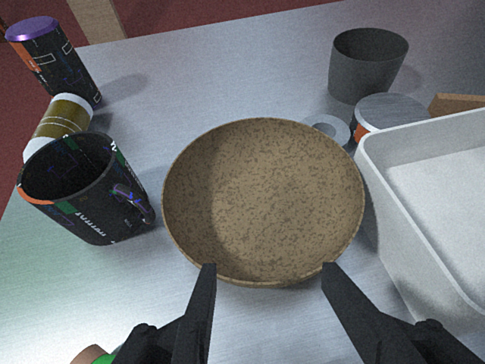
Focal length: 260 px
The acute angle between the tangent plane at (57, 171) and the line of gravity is 0 deg.
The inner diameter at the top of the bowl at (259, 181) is 17.8 centimeters.
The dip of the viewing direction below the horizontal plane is 53 deg.
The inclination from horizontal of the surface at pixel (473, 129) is 90 deg.
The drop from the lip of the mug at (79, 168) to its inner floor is 8.0 centimeters.
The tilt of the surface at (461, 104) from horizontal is 89 deg.
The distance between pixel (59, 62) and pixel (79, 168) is 18.0 centimeters.
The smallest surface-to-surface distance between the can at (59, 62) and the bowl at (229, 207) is 24.1 centimeters.
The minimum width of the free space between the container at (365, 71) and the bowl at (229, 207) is 12.5 centimeters.
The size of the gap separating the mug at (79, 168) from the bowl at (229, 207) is 1.1 centimeters.
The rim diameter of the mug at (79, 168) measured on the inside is 7.9 centimeters.
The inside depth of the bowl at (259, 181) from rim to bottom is 5.2 centimeters.
